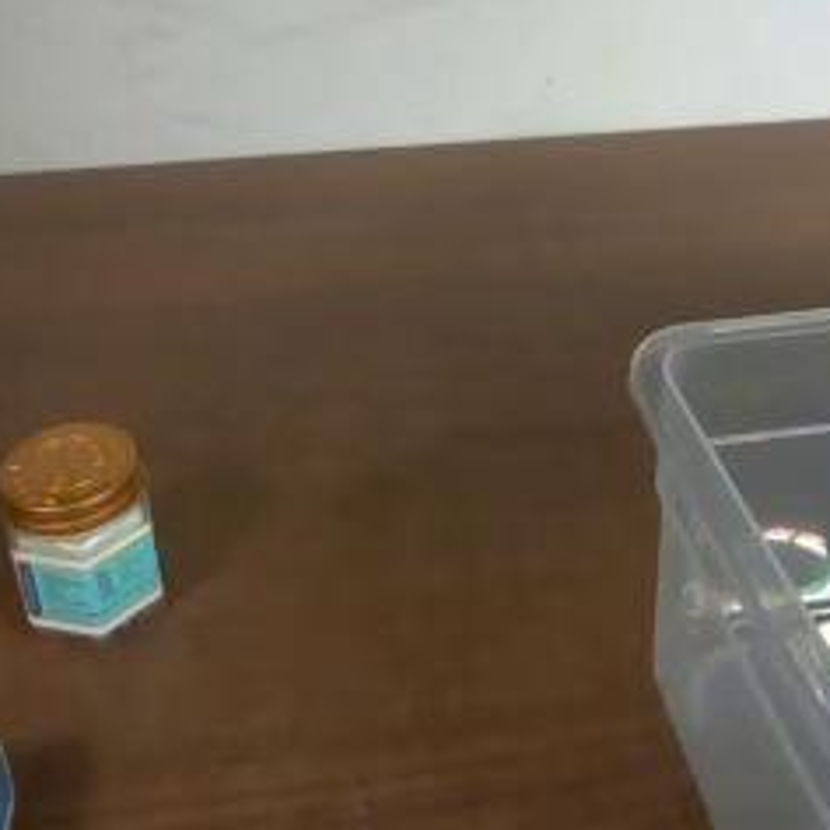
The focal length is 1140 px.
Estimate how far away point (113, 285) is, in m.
0.507
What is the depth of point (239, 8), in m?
0.588
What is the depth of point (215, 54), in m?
0.598
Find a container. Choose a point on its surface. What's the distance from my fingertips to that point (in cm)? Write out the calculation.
Where the fingertips would meet: pixel (370, 688), depth ≈ 9.5 cm
Container: pixel (71, 478), depth ≈ 30.8 cm
Forward = object depth - fingertip depth = 30.8 - 9.5 = 21.3 cm
Right of the fingertips ≈ -8.3 cm
Down from the fingertips ≈ 1.8 cm
Straight-line distance = √(forward² + right² + down²) = √(21.3² + (-8.3)² + 1.8²) = 22.9 cm
